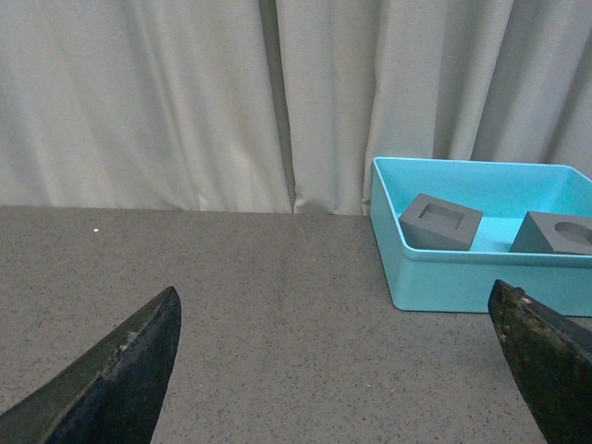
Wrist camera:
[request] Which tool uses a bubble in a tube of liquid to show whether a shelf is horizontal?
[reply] A spirit level shows whether a shelf is horizontal.
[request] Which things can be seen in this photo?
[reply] There is a blue bin holding two dark grey blocks, a grey-brown surface, a pale curtain and two dark gripper fingers.
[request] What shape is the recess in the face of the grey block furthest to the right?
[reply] The recess is round.
[request] need distance the box at (462, 283) to the spot at pixel (23, 117)
In inches, please.
[reply] ~25.8 in
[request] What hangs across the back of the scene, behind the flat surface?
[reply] A pale grey curtain
[request] the spot at pixel (292, 85) further from lens than the box at (462, 283)
Write 1 for yes and 0 for no.
[reply] 1
